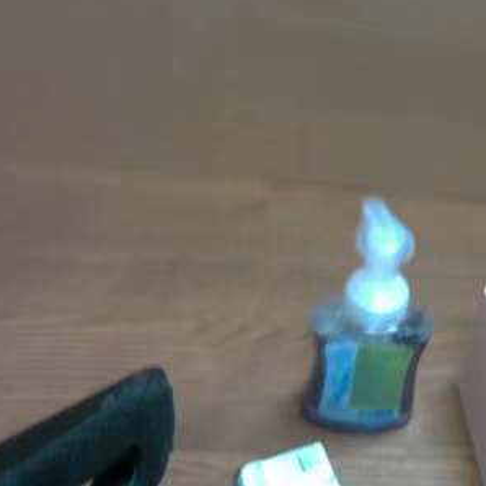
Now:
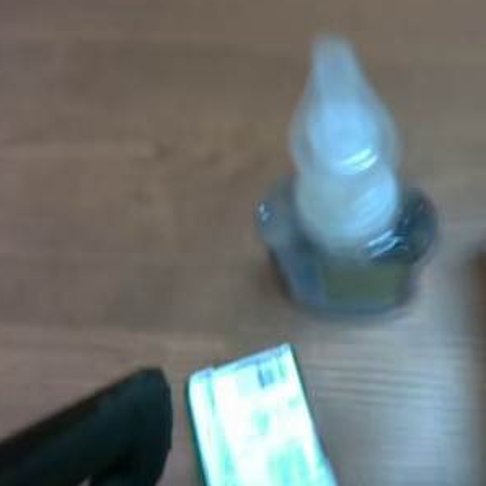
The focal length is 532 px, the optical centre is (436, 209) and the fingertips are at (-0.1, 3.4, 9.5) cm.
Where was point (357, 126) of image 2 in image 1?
[393, 234]
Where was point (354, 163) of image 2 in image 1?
[392, 253]
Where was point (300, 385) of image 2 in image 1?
[333, 470]
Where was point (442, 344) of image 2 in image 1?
[434, 454]
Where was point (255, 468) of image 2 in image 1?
out of view
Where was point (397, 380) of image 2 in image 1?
[402, 482]
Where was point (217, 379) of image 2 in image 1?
[265, 467]
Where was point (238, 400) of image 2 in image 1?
[284, 481]
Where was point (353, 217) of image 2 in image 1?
[385, 298]
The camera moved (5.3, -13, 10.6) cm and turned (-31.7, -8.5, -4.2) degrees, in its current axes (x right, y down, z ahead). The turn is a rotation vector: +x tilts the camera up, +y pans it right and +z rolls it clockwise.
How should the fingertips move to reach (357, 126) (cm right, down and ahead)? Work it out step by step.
Match in image 1: (393, 234)
Lens distortion: small
Corrected for the turn = (393, 234) rotated by (31.7, 8.5, 4.2) degrees = (484, -87)
Disparity in y = -87 − 126 = -213 px
Pixels from centre = -87 − 209 = -296 px
Depth = (focal length × move down − pixels from centre × move ahead) / disparity = (532 × (-13) − (-296) × 10.6) / (-213) = (-6916 − (-3137.6)) / (-213) = -3778.4 / (-213) = 17.7 cm
Right of the camera = (x − centre x) × depth / focal length = (357 − 436) × 17.7 / 532 = -2.6 cm
Down from the camera = (y − centre y) × depth / focal length = (126 − 209) × 17.7 / 532 = -2.8 cm
Offset = (right, down, depth) − fingertips = (-2.6, -2.8, 17.7) − (-0.1, 3.4, 9.5) = (-2.5, -6.2, 8.2) cm
Between the fingers? no
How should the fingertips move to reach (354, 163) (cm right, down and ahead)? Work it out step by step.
Match in image 1: (392, 253)
Lens distortion: small
Corrected for the turn = (392, 253) rotated by (31.7, 8.5, 4.2) degrees = (481, -63)
Disparity in y = -63 − 163 = -226 px
Pixels from centre = -63 − 209 = -272 px
Depth = (focal length × move down − pixels from centre × move ahead) / disparity = (532 × (-13) − (-272) × 10.6) / (-226) = (-6916 − (-2883.2)) / (-226) = -4032.8 / (-226) = 17.8 cm
Right of the camera = (x − centre x) × depth / focal length = (354 − 436) × 17.8 / 532 = -2.7 cm
Down from the camera = (y − centre y) × depth / focal length = (163 − 209) × 17.8 / 532 = -1.5 cm
Offset = (right, down, depth) − fingertips = (-2.7, -1.5, 17.8) − (-0.1, 3.4, 9.5) = (-2.6, -4.9, 8.3) cm
Between the fingers? no
